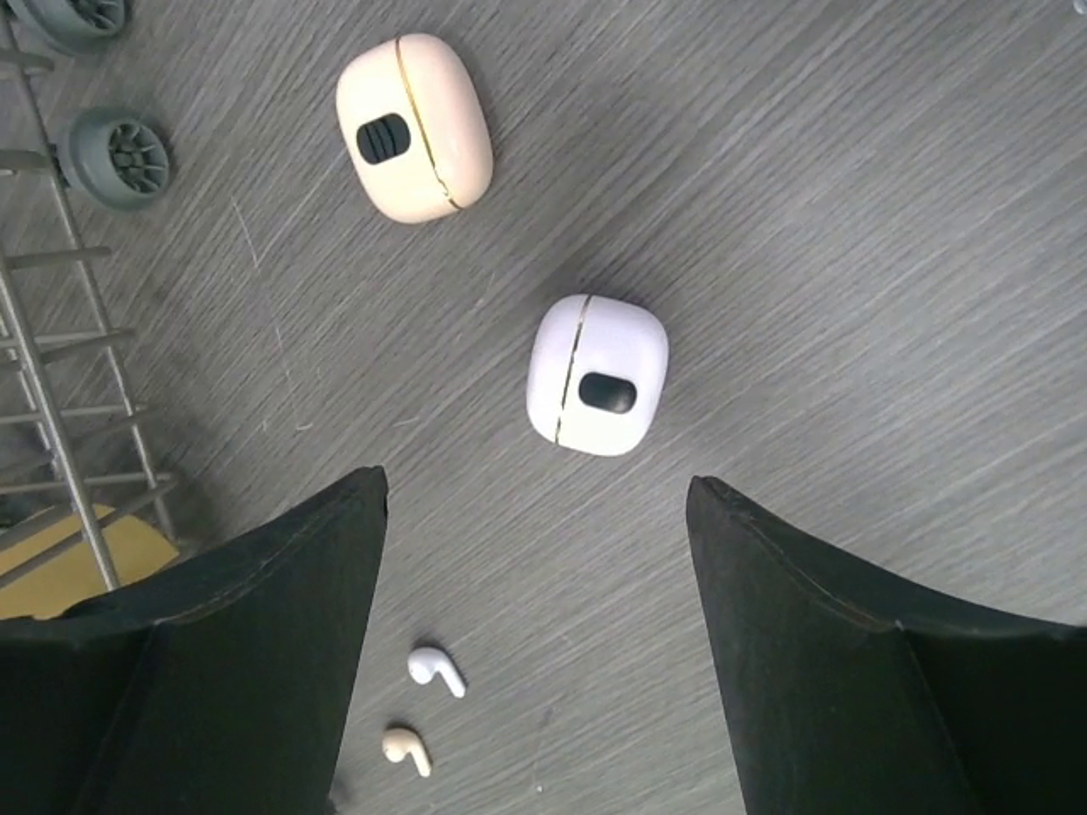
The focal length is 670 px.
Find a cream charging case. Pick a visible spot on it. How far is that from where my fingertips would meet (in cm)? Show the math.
Where the fingertips would meet: at (533, 487), depth ≈ 14.9 cm
Cream charging case: at (413, 126), depth ≈ 19.9 cm
Forward = object depth − fingertip depth = 19.9 − 14.9 = 5.0 cm
Right of the fingertips ≈ -3.7 cm
Down from the fingertips ≈ -10.2 cm
Total distance = √(forward² + right² + down²) = √(5.0² + (-3.7)² + (-10.2)²) = 11.9 cm
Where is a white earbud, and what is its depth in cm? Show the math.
Position in the image: (425, 661)
Edges: (408, 659), (462, 678)
Apparent span = √((462 − 408)² + (678 − 659)²) = 57 px
True span ≈ 2.7 cm
Distance from the camera = focal length × true span ÷ apparent span = 670 × 2.7 ÷ 57 = 31.7 cm
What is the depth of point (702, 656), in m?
0.27
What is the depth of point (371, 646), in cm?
31.4
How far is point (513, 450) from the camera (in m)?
0.26
